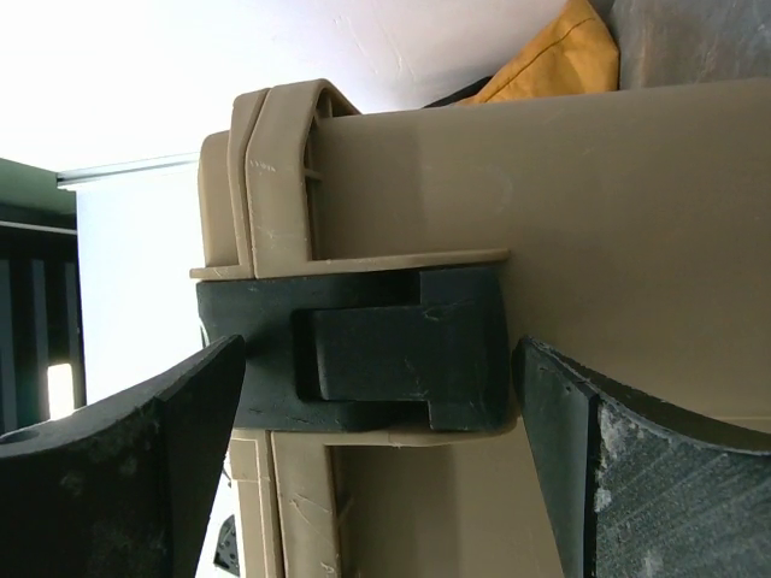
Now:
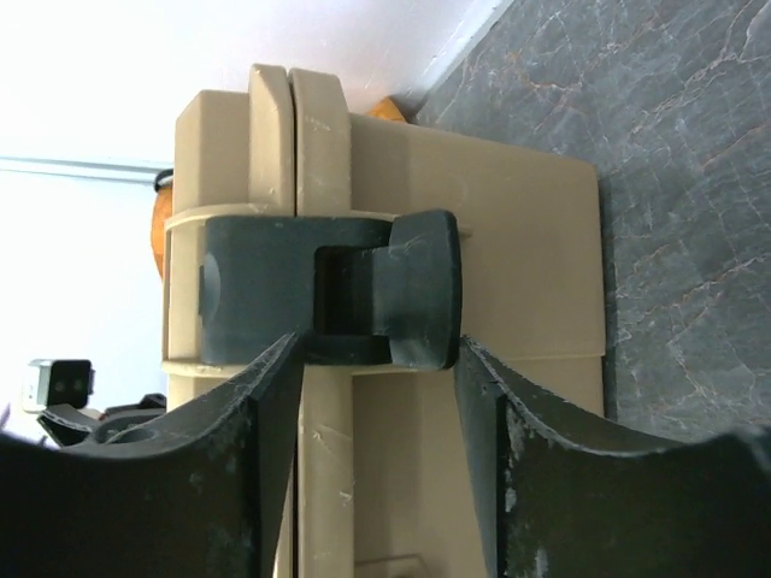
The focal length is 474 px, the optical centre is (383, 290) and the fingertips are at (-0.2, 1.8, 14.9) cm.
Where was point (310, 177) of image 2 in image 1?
[260, 231]
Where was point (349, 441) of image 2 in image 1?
[327, 513]
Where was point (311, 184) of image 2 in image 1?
[262, 239]
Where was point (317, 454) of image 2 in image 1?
[294, 522]
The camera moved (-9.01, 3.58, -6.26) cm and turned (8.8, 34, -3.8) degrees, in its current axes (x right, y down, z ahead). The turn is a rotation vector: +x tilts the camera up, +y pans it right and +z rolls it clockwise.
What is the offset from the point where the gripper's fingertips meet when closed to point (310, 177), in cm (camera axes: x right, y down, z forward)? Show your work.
In image 1: (260, 231)
Lens distortion: small
With the camera's turn undone = (260, 231) rotated by (-8.8, -34, 3.8) degrees = (-145, 273)
Disparity in x = -145 - 310 = -455 px
Pixels from centre = -145 - 383 = -528 px
Depth = (focal length * move right - pixels from centre * move ahead) / disparity = (474 * (-9.01) - (-528) * (-6.26)) / (-455) = (-4270.74 - 3305.28) / (-455) = -7576.02 / (-455) = 16.7 cm
Right of the camera = (x - centre x) * depth / focal length = (310 - 383) * 16.7 / 474 = -2.6 cm
Down from the camera = (y - centre y) * depth / focal length = (177 - 290) * 16.7 / 474 = -4.0 cm
From the fingertips = (right, down, depth) - fingertips = (-2.6, -4.0, 16.7) - (-0.2, 1.8, 14.9) = (-2.4, -5.8, 1.8) cm
Between the fingers? no
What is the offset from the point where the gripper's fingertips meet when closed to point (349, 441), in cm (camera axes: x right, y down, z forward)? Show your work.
In image 1: (327, 513)
Lens distortion: small
With the camera's turn undone = (327, 513) rotated by (-8.8, -34, 3.8) degrees = (-85, 694)
Disparity in x = -85 - 349 = -434 px
Pixels from centre = -85 - 383 = -468 px
Depth = (focal length * move right - pixels from centre * move ahead) / disparity = (474 * (-9.01) - (-468) * (-6.26)) / (-434) = (-4270.74 - 2929.68) / (-434) = -7200.42 / (-434) = 16.6 cm
Right of the camera = (x - centre x) * depth / focal length = (349 - 383) * 16.6 / 474 = -1.2 cm
Down from the camera = (y - centre y) * depth / focal length = (441 - 290) * 16.6 / 474 = 5.3 cm
From the fingertips = (right, down, depth) - fingertips = (-1.2, 5.3, 16.6) - (-0.2, 1.8, 14.9) = (-1.0, 3.5, 1.7) cm
Between the fingers? no
